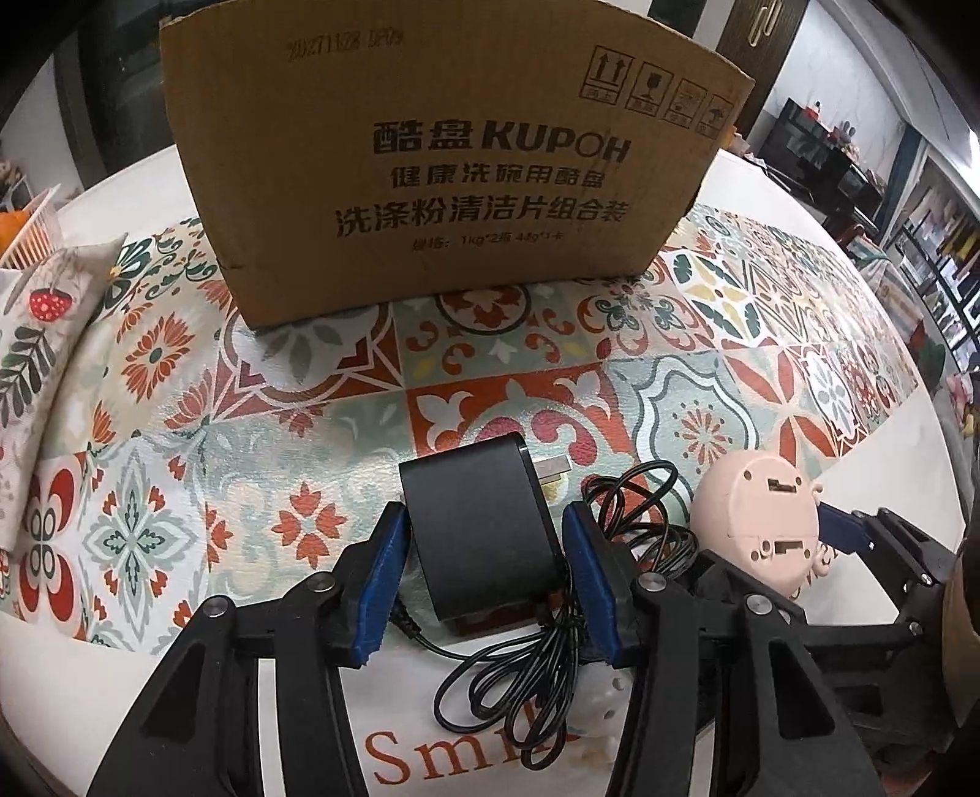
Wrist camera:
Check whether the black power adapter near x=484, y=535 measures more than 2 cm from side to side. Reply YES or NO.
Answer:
YES
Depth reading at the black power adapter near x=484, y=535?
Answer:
approximately 10 cm
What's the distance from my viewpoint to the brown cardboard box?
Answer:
approximately 10 cm
